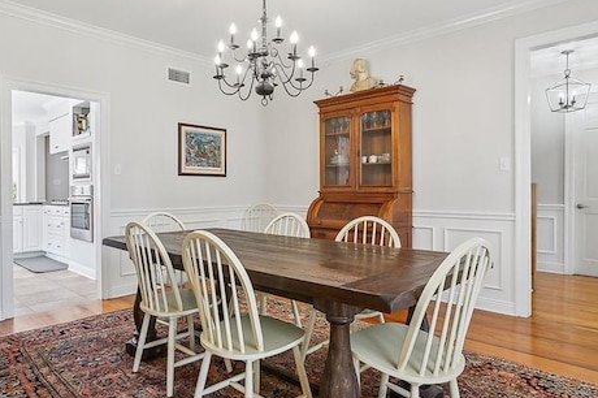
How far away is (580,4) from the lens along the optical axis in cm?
324

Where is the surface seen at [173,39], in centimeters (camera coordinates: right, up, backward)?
(-128, 163, -405)

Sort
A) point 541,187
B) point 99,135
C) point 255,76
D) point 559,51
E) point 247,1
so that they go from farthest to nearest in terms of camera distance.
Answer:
point 541,187
point 559,51
point 99,135
point 247,1
point 255,76

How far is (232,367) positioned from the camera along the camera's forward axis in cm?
240

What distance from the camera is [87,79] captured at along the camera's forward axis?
368 cm

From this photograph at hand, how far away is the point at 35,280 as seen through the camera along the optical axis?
15.3ft

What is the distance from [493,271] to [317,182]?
204cm

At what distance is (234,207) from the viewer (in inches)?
201

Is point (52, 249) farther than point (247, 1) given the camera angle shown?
Yes

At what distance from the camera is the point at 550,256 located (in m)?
5.53

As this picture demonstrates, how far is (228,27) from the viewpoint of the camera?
378 centimetres

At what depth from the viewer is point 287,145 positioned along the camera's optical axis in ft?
17.1

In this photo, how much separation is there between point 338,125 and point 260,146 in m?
1.34

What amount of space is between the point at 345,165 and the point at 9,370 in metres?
3.27

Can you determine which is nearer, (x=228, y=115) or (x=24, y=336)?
(x=24, y=336)

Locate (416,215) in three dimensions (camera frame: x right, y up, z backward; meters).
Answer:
(1.14, -0.15, -4.18)

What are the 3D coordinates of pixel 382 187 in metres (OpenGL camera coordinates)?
(0.80, 0.11, -4.07)

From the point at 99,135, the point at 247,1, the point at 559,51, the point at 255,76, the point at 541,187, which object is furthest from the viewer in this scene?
the point at 541,187

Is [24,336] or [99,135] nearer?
[24,336]

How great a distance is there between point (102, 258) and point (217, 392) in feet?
7.62

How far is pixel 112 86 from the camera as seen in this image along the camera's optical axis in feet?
12.7

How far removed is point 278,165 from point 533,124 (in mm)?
3376

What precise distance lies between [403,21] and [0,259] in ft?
13.2
